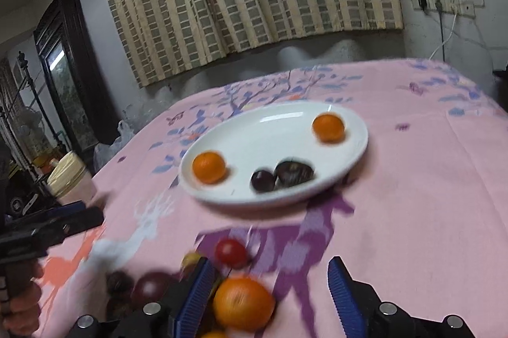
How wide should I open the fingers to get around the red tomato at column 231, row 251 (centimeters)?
About 3.1 cm, judging by the image.
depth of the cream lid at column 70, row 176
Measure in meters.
Around 0.310 m.
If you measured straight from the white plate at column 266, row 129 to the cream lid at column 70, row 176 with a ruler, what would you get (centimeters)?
About 35.9 cm apart.
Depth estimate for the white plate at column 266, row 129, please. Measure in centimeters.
Depth: 39.3 cm.
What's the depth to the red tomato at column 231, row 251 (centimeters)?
Estimated at 20.0 cm.
